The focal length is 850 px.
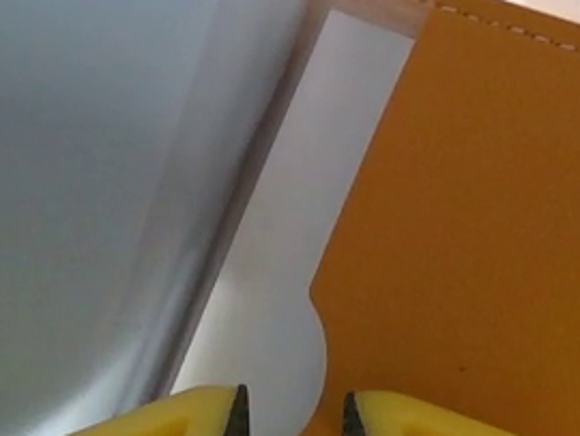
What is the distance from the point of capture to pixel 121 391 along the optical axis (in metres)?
0.124

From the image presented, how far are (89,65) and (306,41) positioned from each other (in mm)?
35

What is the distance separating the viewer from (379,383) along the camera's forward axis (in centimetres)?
9.6

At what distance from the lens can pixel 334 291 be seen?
0.331 feet

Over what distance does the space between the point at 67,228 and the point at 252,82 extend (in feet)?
0.108

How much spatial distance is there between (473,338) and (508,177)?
0.056 ft

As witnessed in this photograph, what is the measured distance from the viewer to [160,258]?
12.0cm

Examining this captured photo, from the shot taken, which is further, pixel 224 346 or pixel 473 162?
pixel 224 346

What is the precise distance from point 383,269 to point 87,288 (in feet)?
0.136

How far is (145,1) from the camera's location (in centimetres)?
10.5

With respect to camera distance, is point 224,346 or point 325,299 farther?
point 224,346

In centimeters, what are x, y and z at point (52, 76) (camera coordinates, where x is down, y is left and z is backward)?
(-1.7, 2.9, -10.1)

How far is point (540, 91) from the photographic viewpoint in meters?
0.088

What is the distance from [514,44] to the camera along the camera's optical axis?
90mm

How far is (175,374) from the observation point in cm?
12.9

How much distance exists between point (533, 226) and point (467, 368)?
0.053 ft

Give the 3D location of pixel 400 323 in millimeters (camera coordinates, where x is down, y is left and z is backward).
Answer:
(11, -12, -95)

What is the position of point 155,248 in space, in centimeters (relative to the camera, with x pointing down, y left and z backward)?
(0.4, 1.9, -11.9)

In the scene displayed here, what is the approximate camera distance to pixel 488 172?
90 mm
